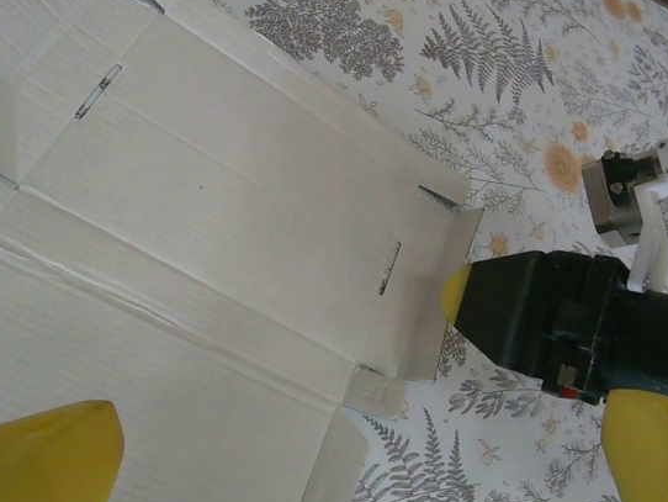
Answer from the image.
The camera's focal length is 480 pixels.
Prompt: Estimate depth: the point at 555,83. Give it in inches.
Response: I'd estimate 17.5 in.

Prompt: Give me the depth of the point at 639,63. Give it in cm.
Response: Close to 52.7 cm.

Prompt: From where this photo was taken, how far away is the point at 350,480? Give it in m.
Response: Its depth is about 0.266 m.

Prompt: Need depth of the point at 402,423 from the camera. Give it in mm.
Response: The point at 402,423 sits about 288 mm away.

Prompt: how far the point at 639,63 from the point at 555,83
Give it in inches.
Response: I'd say 6.7 in.

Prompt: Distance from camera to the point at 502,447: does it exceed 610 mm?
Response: No.

